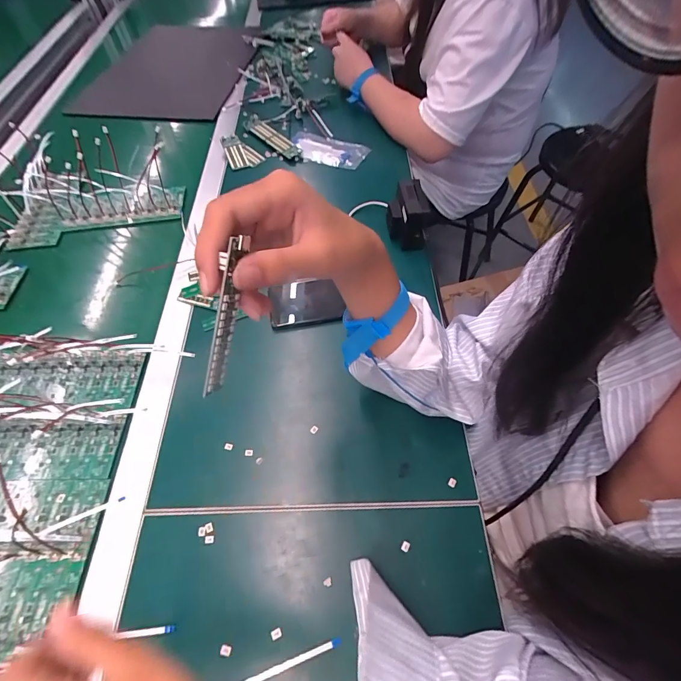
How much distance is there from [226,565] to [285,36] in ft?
3.721

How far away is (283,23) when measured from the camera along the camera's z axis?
97.2 centimetres

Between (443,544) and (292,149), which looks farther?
(292,149)

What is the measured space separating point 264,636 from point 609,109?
1398 mm

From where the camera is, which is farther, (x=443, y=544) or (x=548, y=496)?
(x=443, y=544)

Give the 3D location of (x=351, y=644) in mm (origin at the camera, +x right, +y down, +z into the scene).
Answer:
(10, 263, 318)

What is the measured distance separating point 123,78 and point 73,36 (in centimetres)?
13.4

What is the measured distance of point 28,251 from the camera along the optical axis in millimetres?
577

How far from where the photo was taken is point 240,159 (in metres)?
0.661

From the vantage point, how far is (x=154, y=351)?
1.414ft

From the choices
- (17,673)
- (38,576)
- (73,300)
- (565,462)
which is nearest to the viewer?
(17,673)

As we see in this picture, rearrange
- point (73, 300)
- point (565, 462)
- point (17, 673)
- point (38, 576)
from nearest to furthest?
point (17, 673), point (565, 462), point (38, 576), point (73, 300)

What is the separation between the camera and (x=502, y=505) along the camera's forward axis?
0.428 m

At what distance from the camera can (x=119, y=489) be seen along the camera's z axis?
35.2cm

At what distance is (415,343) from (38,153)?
73.4cm

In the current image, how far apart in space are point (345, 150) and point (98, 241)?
46.8 cm

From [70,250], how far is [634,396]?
2.511ft

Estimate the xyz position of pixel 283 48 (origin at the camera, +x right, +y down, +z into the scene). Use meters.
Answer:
(-0.137, -0.701, 0.882)

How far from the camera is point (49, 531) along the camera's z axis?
343 mm

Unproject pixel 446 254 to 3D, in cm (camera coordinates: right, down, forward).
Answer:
(38.0, -30.7, 131.4)

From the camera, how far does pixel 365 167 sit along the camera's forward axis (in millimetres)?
681

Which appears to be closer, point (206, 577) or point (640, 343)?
point (640, 343)

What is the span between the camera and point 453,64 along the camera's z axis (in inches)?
23.52
